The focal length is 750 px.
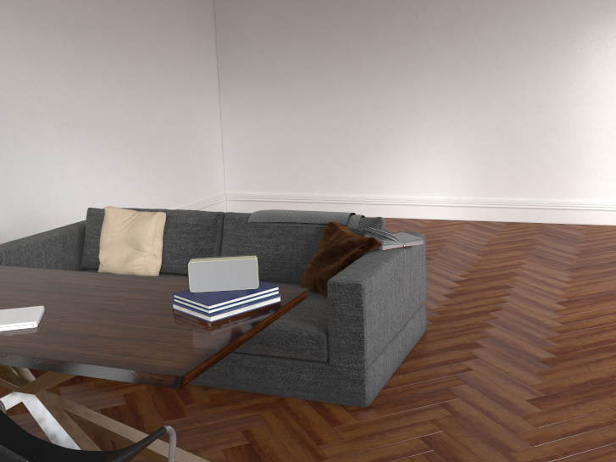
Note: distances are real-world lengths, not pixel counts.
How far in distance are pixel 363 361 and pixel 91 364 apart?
1.64m

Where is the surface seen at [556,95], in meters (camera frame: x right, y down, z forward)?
(2.60, -1.42, 7.79)

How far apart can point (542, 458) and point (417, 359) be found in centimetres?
125

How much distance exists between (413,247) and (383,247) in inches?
11.3

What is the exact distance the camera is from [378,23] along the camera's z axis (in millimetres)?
8365

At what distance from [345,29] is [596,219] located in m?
3.46

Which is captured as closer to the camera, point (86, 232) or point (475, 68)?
point (86, 232)

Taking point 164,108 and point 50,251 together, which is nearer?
point 50,251

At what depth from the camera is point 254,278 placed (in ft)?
9.87

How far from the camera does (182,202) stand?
28.4 ft

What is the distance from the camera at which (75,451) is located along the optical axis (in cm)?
253

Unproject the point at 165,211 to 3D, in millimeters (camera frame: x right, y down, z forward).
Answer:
(-979, -135, 5184)

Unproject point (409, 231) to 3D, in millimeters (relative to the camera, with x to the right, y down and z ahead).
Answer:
(1080, -1, 7966)

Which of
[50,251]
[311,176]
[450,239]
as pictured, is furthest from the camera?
[311,176]

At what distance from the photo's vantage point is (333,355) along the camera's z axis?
379cm

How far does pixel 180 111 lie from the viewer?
852 cm

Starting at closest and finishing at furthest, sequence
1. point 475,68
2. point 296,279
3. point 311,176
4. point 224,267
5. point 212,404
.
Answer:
1. point 224,267
2. point 212,404
3. point 296,279
4. point 475,68
5. point 311,176

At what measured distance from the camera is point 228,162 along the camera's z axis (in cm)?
945

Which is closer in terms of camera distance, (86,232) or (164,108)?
(86,232)

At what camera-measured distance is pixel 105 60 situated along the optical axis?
728cm

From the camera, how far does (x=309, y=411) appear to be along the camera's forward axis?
3763 millimetres

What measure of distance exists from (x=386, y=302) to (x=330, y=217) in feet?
2.77

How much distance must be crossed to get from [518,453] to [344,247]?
1.55m
